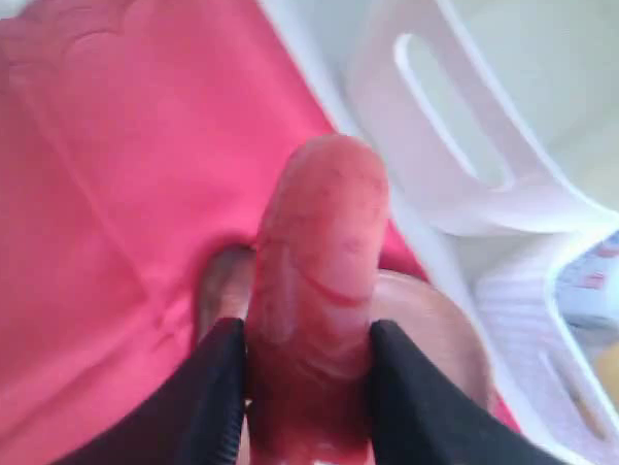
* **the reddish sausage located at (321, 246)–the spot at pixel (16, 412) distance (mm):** 245
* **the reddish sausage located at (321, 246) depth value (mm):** 100
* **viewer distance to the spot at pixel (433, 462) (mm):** 66
